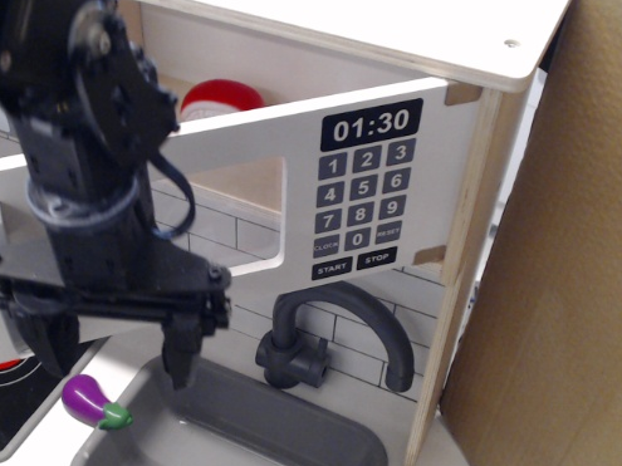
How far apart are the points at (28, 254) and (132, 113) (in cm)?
9.4
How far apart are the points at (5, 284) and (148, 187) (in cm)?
7.5
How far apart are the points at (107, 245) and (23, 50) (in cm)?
10.0
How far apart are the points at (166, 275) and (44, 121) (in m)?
0.085
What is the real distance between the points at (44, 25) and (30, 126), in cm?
5.6
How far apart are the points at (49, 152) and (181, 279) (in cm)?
7.7
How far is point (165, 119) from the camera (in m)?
0.263
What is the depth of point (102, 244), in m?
0.280
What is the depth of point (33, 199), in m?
0.267
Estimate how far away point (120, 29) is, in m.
0.220
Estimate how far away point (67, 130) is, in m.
0.237
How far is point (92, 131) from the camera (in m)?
0.241
